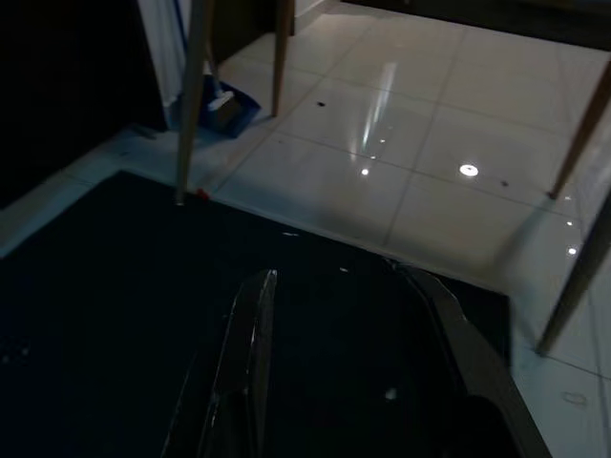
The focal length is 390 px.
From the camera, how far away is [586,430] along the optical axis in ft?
2.691

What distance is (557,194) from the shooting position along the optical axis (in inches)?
52.92

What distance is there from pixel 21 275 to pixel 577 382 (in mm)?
1378

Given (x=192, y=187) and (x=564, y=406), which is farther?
(x=192, y=187)

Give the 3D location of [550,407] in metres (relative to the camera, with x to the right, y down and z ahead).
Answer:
(0.532, 0.402, 0.846)

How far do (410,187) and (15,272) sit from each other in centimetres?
119.6

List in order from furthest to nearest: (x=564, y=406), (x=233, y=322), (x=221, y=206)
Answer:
(x=221, y=206)
(x=564, y=406)
(x=233, y=322)

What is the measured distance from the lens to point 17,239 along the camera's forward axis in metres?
1.086

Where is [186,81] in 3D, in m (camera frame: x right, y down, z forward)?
(-0.298, -0.355, 0.976)

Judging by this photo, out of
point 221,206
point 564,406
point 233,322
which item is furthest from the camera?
point 221,206

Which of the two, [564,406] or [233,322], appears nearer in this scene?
[233,322]

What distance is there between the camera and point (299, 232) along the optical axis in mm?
1170

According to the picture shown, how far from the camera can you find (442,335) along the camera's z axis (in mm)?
78

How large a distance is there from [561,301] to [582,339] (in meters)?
0.215

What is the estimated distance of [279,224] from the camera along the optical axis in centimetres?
118.9

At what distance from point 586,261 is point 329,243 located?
0.614 metres

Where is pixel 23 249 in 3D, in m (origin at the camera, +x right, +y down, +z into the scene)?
(-0.772, 0.072, 1.064)

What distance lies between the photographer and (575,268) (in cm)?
79.6

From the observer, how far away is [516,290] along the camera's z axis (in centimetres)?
105.7

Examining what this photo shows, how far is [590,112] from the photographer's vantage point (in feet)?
3.505

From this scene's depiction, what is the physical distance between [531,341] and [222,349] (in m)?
1.080

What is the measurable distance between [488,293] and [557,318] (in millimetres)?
193
